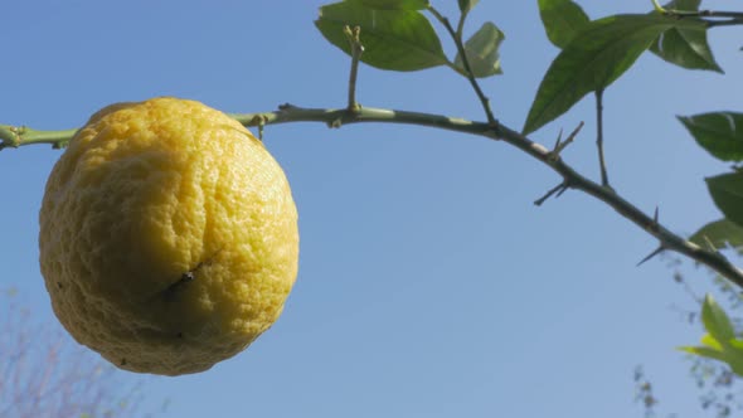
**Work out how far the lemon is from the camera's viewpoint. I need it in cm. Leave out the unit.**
31.3

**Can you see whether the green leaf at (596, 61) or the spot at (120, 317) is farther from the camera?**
green leaf at (596, 61)

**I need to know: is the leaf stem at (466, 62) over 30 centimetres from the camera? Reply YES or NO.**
YES

